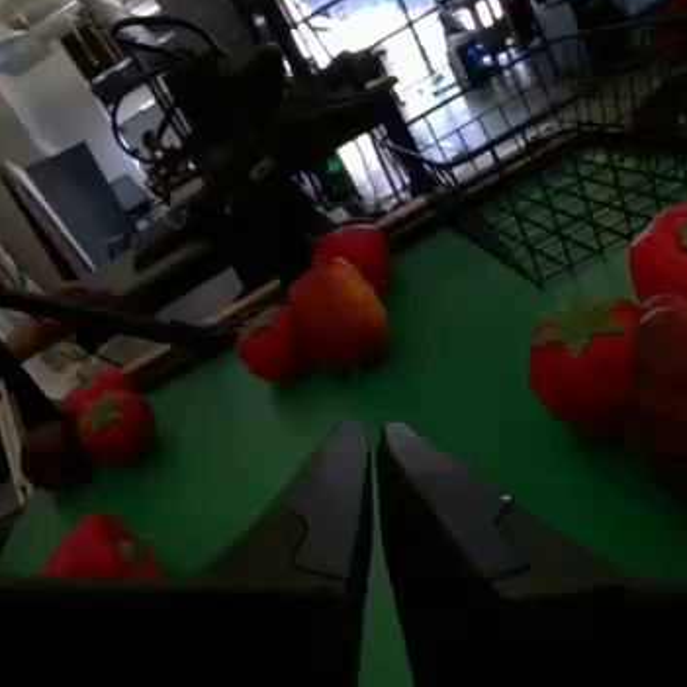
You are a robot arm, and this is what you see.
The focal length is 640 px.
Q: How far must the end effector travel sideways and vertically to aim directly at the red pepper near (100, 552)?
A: Left 140 millimeters; down 201 millimeters
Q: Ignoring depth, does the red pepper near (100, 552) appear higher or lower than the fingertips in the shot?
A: Lower
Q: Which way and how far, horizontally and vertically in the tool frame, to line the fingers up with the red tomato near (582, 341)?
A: Right 114 millimeters; down 50 millimeters
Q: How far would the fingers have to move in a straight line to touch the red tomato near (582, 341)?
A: Approximately 221 millimeters
